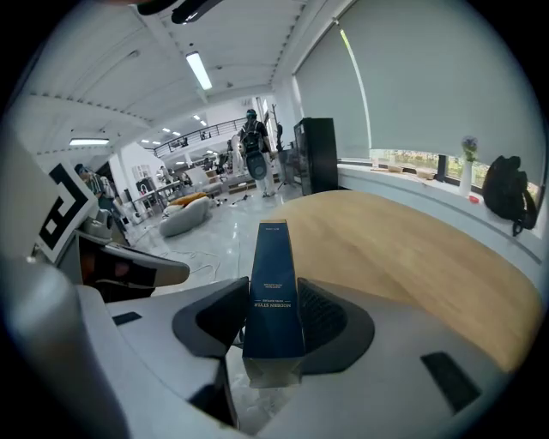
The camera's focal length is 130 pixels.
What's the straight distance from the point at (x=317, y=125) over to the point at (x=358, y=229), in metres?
1.44m
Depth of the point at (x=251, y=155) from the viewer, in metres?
1.90m
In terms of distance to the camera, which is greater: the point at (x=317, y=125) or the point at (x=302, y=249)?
The point at (x=317, y=125)
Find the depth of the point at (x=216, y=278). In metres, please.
0.82m
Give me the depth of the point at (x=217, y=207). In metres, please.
2.38m
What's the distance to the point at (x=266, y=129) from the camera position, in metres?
1.90m
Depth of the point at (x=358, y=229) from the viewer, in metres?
0.31m
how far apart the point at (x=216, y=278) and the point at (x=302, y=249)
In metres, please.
0.79m
